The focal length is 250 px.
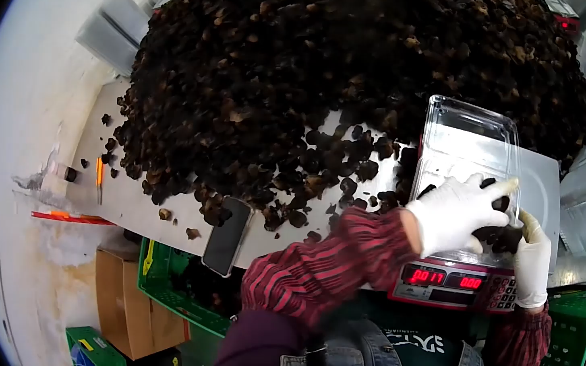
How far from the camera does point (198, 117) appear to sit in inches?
19.84

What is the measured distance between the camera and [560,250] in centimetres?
29.3

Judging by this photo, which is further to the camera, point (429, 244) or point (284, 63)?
point (284, 63)

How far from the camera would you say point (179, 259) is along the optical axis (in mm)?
1089

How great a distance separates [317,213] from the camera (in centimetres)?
48.5

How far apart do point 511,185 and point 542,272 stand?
0.132m

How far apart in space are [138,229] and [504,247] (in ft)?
2.782

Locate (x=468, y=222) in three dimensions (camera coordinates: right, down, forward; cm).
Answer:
(18.7, 4.4, 21.5)

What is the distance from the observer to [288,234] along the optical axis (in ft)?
1.598

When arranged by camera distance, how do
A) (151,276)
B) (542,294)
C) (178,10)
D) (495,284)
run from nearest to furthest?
(542,294), (495,284), (178,10), (151,276)

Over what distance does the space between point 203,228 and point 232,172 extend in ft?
0.513

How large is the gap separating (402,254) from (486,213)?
0.383ft

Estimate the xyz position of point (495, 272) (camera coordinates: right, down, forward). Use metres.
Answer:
(0.326, 0.154, 0.288)

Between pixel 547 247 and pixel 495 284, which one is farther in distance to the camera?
pixel 495 284

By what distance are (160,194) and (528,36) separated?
95.0 centimetres

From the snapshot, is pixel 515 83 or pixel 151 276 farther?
pixel 151 276

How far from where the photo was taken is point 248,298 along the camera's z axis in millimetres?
284

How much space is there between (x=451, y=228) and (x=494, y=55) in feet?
1.243

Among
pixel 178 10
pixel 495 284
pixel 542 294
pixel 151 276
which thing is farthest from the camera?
pixel 151 276

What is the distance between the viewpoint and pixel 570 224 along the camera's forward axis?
253mm

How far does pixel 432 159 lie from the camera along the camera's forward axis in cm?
34.1

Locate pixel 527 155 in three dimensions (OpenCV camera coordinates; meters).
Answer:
(0.411, -0.052, 0.291)

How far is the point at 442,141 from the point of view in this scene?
1.126ft
